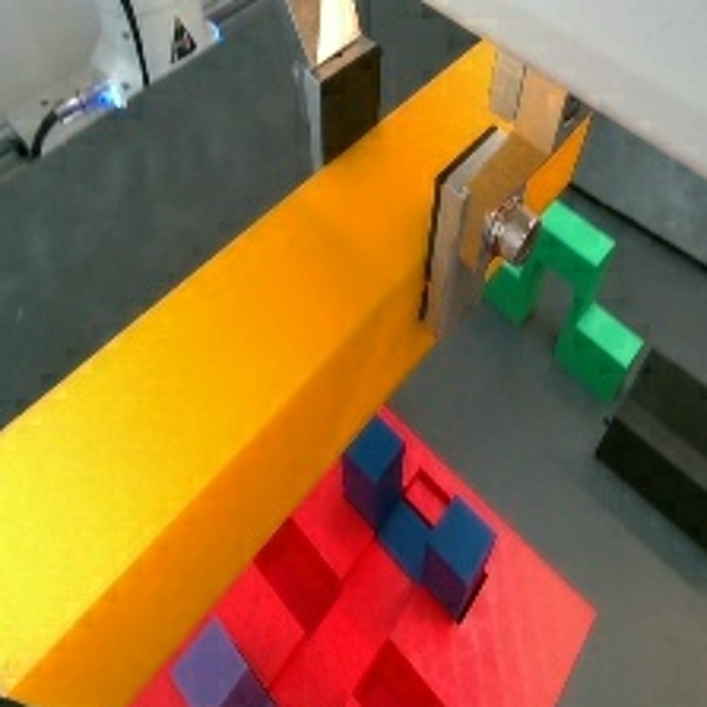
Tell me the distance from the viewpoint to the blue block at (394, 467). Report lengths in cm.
31.9 cm

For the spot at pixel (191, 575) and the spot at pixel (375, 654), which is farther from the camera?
the spot at pixel (375, 654)

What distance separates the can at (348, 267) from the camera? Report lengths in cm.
This photo doesn't show any can.

